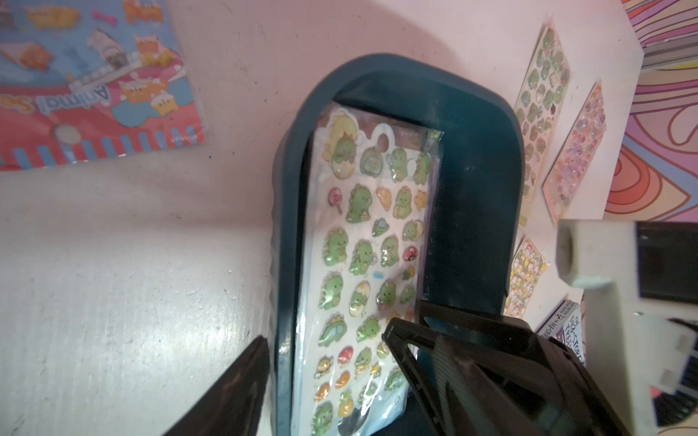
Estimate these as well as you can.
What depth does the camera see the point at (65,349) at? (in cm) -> Around 10.8 cm.
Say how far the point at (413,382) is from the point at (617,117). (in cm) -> I get 58.5 cm.
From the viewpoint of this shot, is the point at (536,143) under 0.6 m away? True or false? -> true
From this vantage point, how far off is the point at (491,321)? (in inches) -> Its depth is about 6.6 in.
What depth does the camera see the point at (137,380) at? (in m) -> It's about 0.124 m away.
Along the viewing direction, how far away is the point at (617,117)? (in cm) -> Around 43.3 cm.
